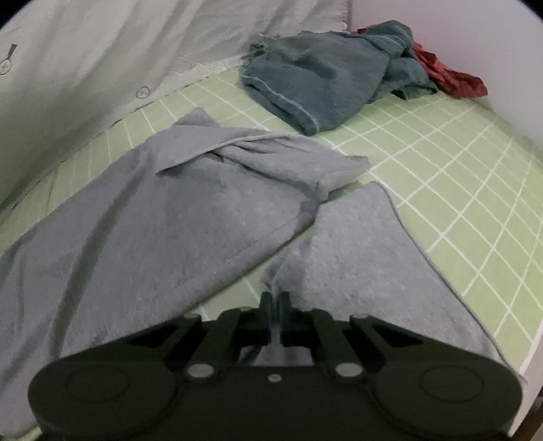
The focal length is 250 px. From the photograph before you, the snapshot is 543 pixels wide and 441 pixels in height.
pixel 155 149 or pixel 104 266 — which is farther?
pixel 155 149

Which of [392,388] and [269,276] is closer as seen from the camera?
[392,388]

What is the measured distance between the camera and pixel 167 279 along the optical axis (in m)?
0.184

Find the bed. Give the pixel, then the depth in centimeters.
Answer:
(441,176), 21.8 centimeters

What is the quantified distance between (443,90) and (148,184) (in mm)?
493

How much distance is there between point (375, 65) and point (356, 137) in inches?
4.39

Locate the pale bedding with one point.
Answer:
(101,51)

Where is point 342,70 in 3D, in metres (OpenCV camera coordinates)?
(0.081, -0.208, 0.261)

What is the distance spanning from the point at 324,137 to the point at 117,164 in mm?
259

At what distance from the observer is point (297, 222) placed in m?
0.201

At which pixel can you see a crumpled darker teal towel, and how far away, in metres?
(315, 84), 0.276 metres

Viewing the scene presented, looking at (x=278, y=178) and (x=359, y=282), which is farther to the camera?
(x=278, y=178)

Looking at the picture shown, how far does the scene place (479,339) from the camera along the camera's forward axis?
0.119 metres

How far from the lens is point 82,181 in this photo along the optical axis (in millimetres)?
278

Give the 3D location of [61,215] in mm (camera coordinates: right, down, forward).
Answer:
(-290, -27, 246)

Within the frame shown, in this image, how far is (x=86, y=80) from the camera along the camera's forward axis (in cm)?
27.0

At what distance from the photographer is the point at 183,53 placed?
361 mm

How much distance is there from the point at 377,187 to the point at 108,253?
0.253 meters

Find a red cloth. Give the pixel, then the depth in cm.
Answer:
(447, 74), 28.0 cm

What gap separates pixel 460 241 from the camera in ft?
0.580

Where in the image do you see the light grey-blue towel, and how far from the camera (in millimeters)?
[176, 217], 217 millimeters

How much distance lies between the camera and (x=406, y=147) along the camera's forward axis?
0.245 metres
